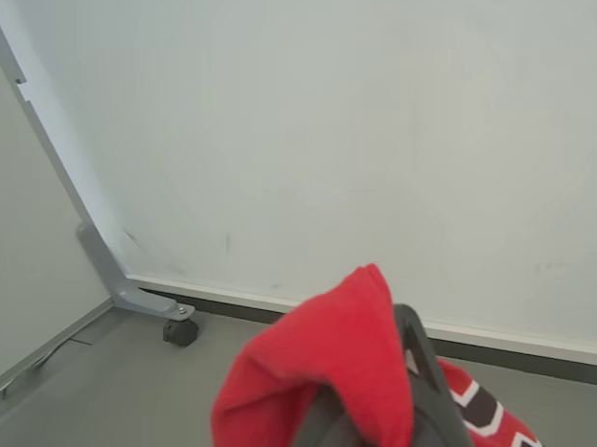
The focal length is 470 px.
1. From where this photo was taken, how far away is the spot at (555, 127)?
0.499 m
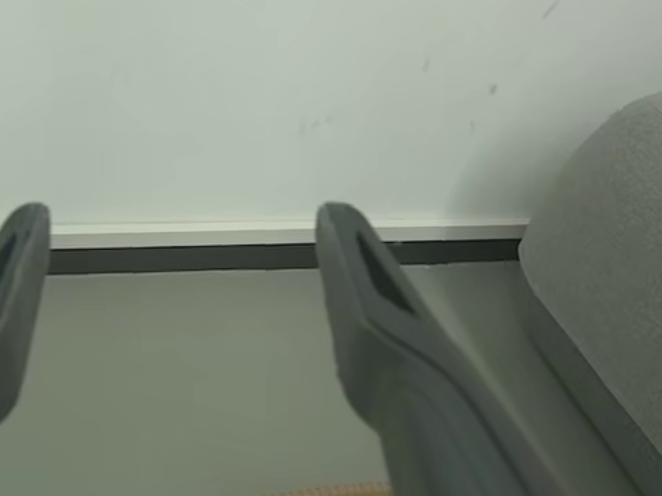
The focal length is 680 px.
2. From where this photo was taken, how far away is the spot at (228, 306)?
0.774 m
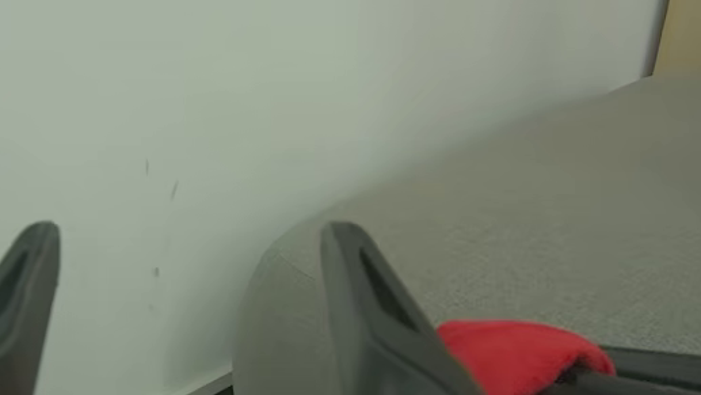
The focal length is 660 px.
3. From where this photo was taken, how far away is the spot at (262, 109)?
0.794 m
